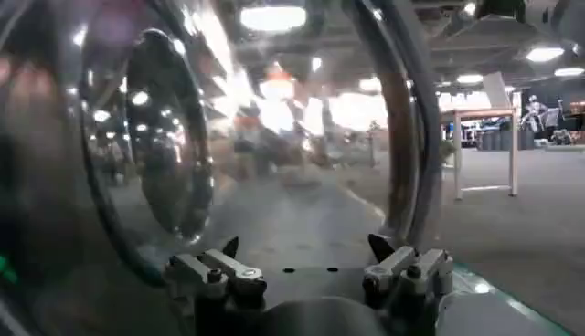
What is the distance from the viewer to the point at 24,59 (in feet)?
0.893

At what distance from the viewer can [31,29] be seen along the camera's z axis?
27.7cm

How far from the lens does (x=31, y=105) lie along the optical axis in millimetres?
277
